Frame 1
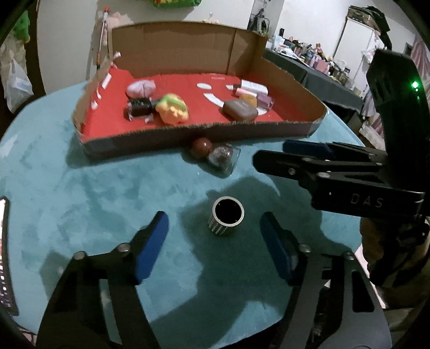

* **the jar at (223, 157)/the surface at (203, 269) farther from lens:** jar at (223, 157)
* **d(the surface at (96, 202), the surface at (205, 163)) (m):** 0.13
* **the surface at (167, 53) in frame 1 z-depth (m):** 0.30
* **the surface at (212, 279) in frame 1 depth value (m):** 0.11
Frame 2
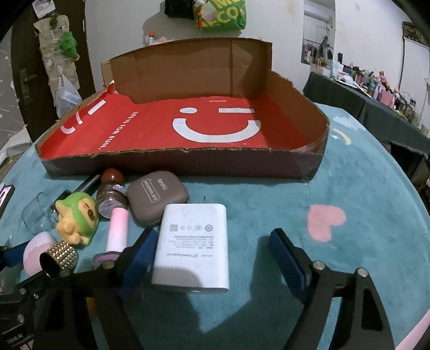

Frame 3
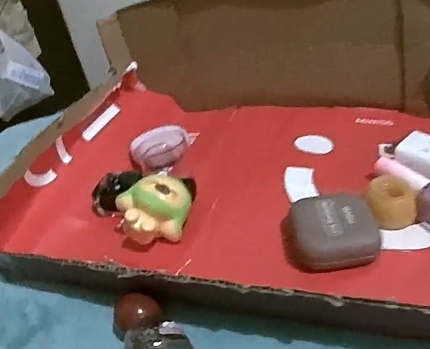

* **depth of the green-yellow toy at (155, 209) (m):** 0.22
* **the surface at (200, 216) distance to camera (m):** 0.25
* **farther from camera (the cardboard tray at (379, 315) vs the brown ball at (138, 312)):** brown ball
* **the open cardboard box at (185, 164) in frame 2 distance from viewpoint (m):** 0.15
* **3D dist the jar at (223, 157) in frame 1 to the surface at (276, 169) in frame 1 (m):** 0.07
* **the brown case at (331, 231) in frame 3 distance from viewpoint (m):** 0.19
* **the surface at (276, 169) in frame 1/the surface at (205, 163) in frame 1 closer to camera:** surface at (276, 169) in frame 1
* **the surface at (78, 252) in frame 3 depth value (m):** 0.25
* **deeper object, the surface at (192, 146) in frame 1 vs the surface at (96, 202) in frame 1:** surface at (192, 146) in frame 1
